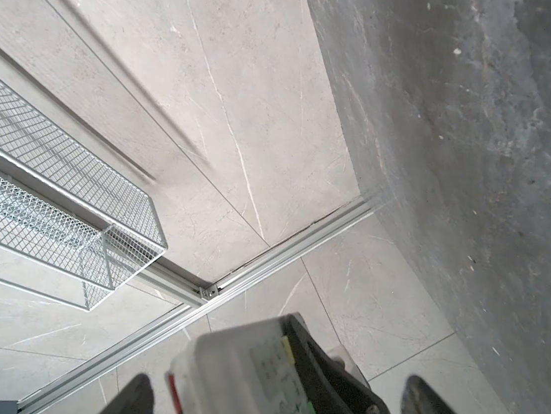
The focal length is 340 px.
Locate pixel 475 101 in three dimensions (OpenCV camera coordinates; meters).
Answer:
(0.106, -0.053, 0.175)

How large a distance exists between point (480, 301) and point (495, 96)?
0.785 ft

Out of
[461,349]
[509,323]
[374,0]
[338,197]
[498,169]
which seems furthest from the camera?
[338,197]

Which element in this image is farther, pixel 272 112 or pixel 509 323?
pixel 272 112

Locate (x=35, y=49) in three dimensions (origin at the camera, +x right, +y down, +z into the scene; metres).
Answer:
(-0.235, -0.145, 0.327)

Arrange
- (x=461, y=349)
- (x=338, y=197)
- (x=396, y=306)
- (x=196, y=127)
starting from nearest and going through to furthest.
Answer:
(x=196, y=127), (x=461, y=349), (x=396, y=306), (x=338, y=197)

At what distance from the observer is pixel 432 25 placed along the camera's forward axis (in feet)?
0.58

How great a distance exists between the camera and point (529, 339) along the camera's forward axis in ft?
0.88

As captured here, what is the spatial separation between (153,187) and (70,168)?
13.6 centimetres

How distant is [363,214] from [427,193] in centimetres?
42.5

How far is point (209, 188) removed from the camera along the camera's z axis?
1.812 feet

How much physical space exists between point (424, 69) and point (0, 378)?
3.043 feet

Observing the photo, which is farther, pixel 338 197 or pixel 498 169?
pixel 338 197

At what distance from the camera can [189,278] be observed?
728 millimetres

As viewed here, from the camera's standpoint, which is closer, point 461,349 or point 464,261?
point 464,261

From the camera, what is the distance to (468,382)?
1.826 ft

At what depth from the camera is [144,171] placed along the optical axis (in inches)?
18.87

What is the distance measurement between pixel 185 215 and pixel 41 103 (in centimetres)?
26.5

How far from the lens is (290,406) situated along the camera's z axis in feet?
0.40

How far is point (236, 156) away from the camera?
525mm

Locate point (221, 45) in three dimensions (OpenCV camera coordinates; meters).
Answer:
(-0.064, -0.178, 0.390)

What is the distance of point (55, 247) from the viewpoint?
17.46 inches

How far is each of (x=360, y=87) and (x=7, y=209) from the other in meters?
0.42
